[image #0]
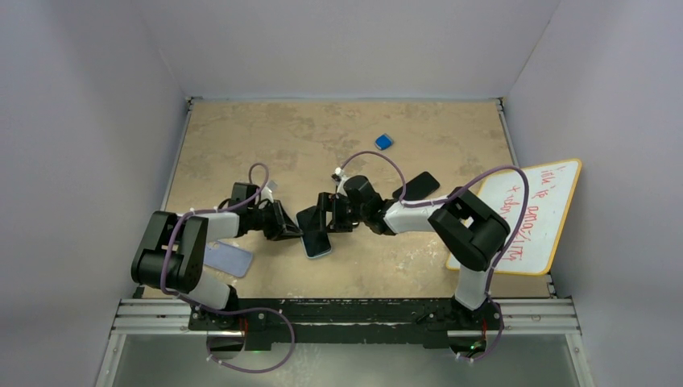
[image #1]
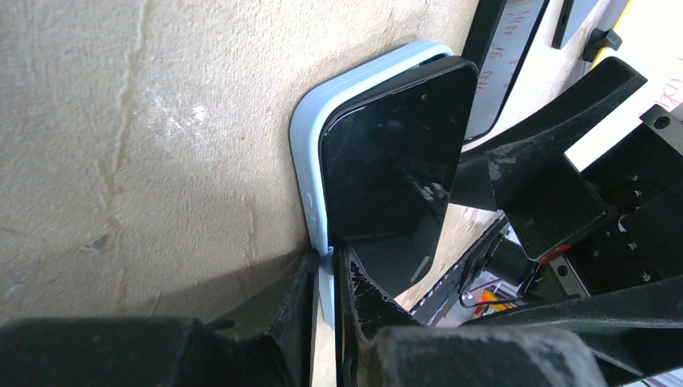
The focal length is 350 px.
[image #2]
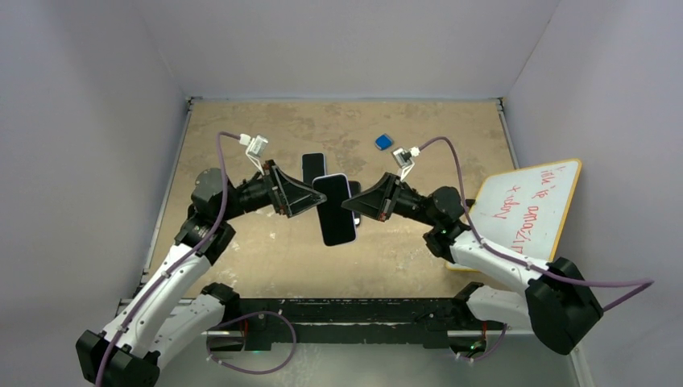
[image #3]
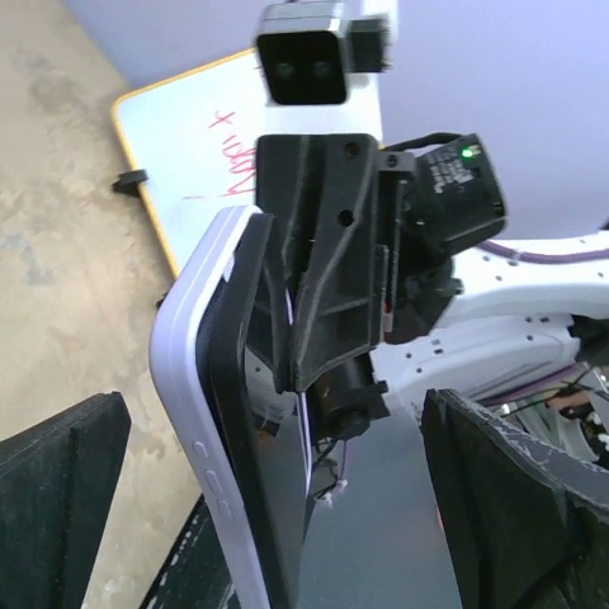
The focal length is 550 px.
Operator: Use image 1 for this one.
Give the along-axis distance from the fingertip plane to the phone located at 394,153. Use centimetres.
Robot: 1.5
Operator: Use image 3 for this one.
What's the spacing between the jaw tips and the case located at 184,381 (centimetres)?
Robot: 2.6
